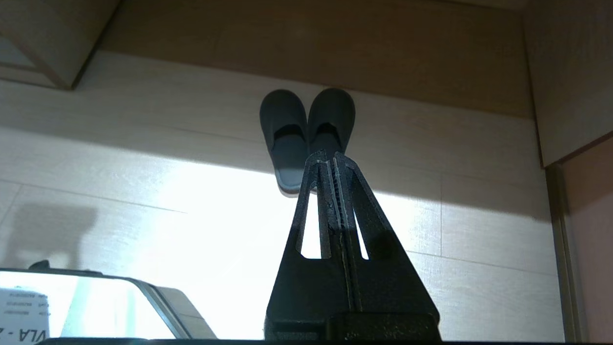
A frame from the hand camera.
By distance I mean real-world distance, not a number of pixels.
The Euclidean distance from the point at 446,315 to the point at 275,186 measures 0.439 m.
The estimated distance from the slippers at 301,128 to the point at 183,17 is 0.508 m.
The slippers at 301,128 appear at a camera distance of 0.708 m.
